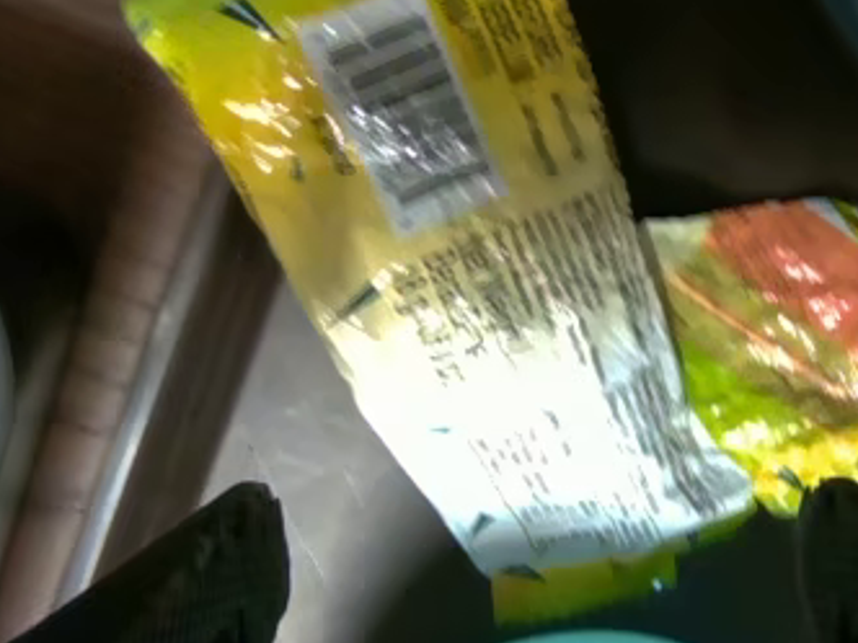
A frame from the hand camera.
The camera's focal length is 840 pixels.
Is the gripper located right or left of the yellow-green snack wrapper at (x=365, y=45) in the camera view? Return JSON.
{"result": "right"}

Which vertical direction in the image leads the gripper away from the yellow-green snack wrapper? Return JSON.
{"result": "down"}

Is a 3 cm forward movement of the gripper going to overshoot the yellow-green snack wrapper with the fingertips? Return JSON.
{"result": false}

